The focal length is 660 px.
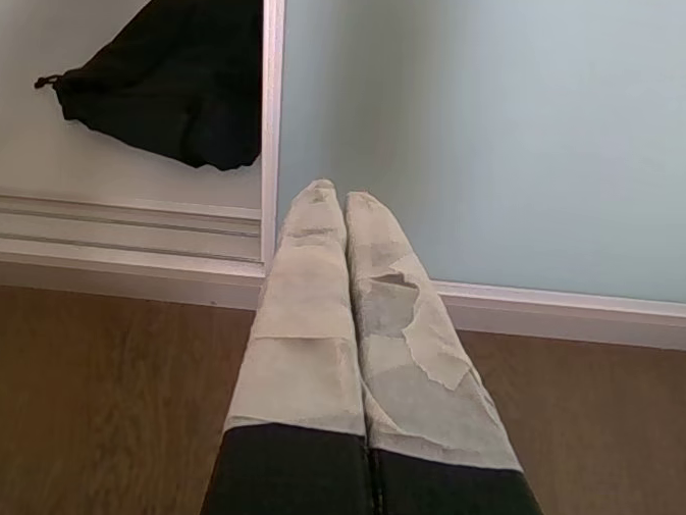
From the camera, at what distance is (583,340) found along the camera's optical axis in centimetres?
90.3

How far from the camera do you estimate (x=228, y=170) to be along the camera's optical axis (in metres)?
0.855

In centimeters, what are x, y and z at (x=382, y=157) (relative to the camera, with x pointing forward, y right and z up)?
(65.8, 3.6, 9.9)

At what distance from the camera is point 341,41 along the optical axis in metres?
0.544

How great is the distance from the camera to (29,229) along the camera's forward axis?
31.47 inches

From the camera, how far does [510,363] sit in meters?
0.879

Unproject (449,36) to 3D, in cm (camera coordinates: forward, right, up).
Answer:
(54.3, 8.4, 18.1)

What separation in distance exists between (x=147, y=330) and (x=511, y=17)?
55.6cm

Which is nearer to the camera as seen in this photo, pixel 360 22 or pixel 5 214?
pixel 360 22

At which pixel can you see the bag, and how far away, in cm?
[171,78], 85.6 cm

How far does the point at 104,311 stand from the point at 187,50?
1.282 feet

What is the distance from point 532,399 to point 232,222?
1.443 ft

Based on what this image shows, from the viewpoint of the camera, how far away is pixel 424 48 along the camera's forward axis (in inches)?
21.71

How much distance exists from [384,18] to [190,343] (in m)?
0.473

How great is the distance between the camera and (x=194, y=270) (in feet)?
2.622

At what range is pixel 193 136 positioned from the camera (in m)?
0.808

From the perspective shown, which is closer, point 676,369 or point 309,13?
point 309,13
